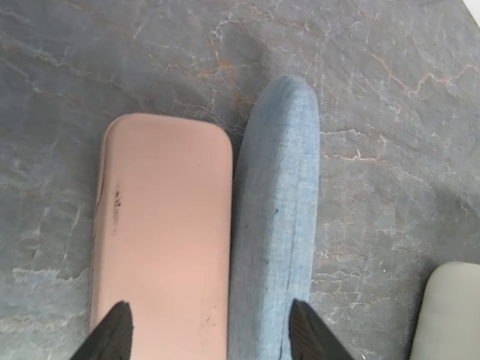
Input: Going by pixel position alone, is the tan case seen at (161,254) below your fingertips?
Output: no
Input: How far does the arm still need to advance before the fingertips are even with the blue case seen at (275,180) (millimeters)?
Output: 65 mm
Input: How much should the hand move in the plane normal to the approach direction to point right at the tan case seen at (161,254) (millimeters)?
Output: 25 mm to the left, 24 mm down
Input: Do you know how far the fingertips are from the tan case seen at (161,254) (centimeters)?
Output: 5.8 cm
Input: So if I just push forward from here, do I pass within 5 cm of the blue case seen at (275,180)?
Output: yes
